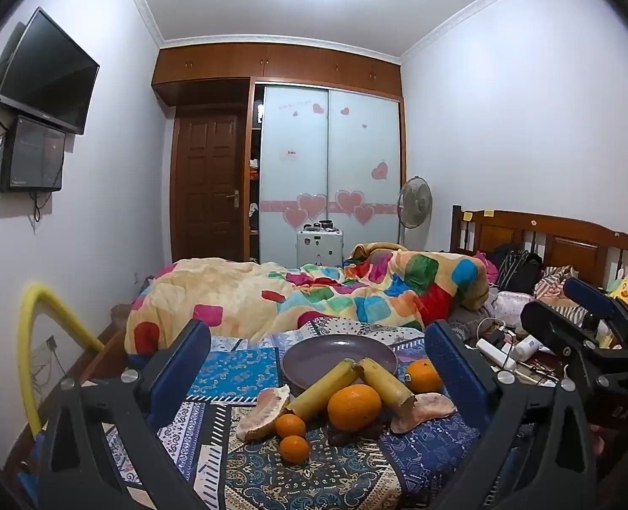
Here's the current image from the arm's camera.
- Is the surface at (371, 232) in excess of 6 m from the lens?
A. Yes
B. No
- B.
